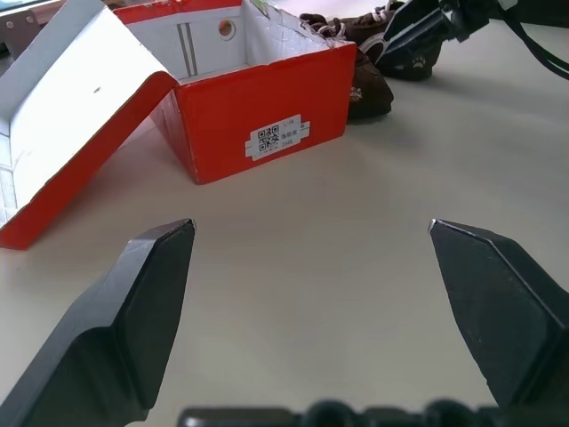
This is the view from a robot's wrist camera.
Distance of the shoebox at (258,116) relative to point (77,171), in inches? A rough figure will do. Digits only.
5
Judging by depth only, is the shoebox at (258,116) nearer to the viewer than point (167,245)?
no
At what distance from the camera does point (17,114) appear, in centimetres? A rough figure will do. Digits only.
33
